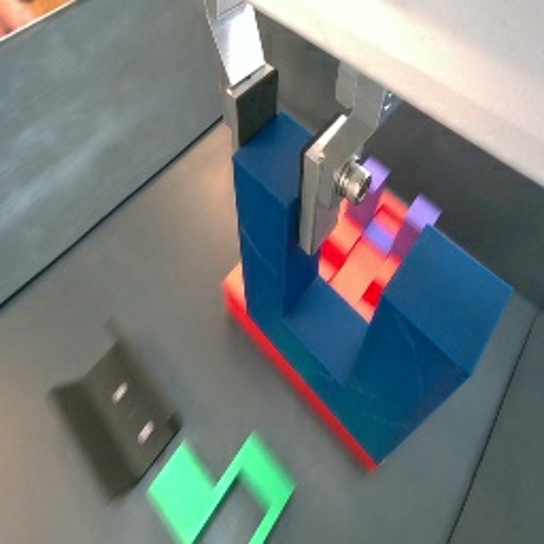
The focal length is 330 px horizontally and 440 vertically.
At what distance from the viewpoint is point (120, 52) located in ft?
1.657

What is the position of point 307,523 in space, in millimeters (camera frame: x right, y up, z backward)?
(44, -201, -349)

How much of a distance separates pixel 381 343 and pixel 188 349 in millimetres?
345

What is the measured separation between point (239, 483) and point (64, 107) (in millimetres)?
449

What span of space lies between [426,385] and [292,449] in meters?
0.300

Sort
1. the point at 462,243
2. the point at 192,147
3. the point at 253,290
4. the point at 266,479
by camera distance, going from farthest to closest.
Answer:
the point at 192,147 → the point at 462,243 → the point at 266,479 → the point at 253,290

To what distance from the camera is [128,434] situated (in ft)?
1.227

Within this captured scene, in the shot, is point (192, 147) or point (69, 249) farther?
point (192, 147)

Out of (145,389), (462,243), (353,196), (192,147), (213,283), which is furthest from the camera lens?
(192,147)

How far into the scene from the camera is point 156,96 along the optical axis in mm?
535

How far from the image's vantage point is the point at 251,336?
1.419 feet

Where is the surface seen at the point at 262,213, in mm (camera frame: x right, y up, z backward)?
(-1, 17, -131)

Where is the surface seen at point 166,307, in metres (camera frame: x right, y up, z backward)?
(-0.134, -0.036, -0.447)

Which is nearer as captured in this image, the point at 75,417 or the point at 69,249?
the point at 75,417

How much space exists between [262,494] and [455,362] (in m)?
0.289

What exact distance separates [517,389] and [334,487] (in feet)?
0.787

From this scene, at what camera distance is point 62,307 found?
1.458 feet

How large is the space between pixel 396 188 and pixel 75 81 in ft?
1.646

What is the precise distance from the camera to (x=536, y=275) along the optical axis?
1.431 feet

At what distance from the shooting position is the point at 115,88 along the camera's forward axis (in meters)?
0.504

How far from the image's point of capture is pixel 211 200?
0.522 m

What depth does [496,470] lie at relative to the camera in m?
0.355

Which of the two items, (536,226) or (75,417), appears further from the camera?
(536,226)
